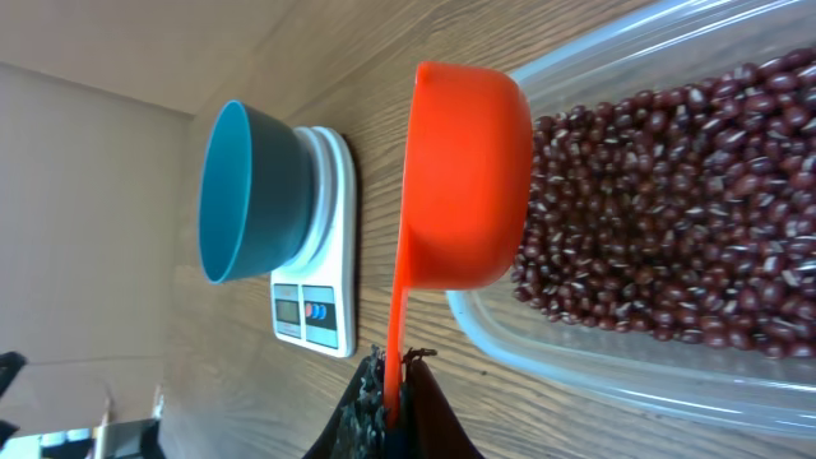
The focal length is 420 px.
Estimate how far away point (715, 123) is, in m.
0.137
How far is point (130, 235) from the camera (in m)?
0.978
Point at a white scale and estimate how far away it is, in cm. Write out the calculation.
Position in the image: (313, 281)
Edges: (312, 349), (314, 127)
Span in the image = sqrt((314 - 312)^2 + (349 - 127)^2) = 222 px
Physical span ≈ 21.0 cm
Depth = focal length * physical span / span in the image = 420 * 21.0 / 222 = 39.7 cm
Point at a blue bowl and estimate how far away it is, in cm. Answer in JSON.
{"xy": [256, 176], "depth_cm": 31.4}
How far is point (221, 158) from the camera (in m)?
0.435
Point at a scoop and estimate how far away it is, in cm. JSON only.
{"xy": [468, 147], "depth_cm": 9.2}
